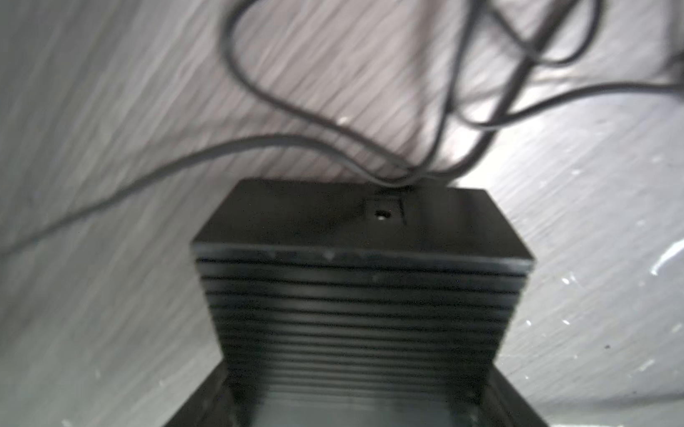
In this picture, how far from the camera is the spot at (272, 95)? 68 mm
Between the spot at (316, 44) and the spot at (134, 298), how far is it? 93 mm
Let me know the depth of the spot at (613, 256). 98 mm
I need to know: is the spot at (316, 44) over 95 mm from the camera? no
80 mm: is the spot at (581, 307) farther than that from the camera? yes
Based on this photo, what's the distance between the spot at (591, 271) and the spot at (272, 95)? 122 mm
